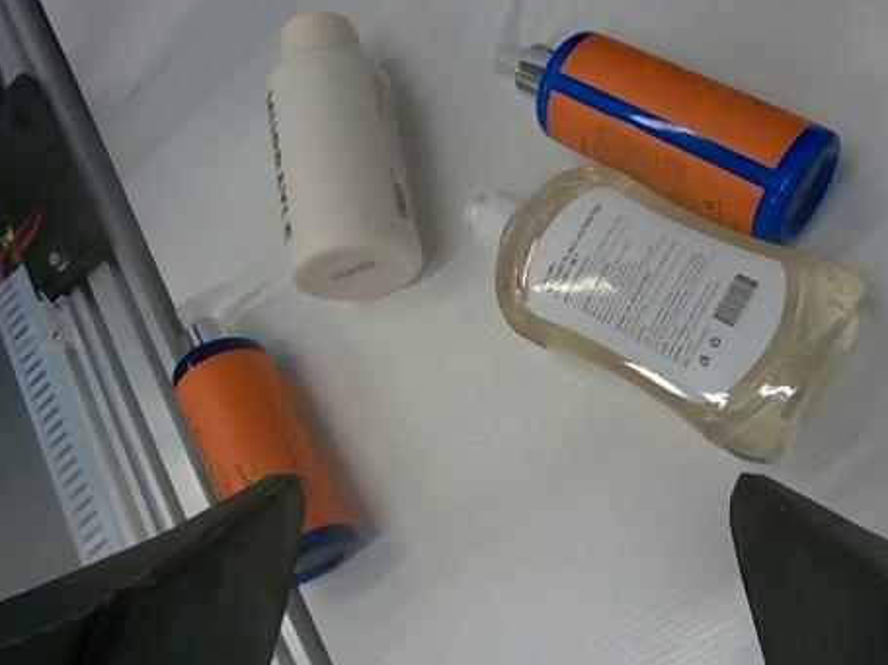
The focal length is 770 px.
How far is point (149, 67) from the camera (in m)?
0.559
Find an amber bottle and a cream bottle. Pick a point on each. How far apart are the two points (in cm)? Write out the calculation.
Amber bottle: pixel (682, 309), depth ~ 32.4 cm
Cream bottle: pixel (340, 153), depth ~ 39.1 cm
Difference in the image plane ~ 18.3 cm
Depth difference = 39.1 - 32.4 = 6.7 cm
Total distance = sqrt(difference in the image plane**2 + depth difference**2) = sqrt(18.3**2 + 6.7**2) = 19.5 cm
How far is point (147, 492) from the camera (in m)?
0.486
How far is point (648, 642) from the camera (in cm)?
35.0
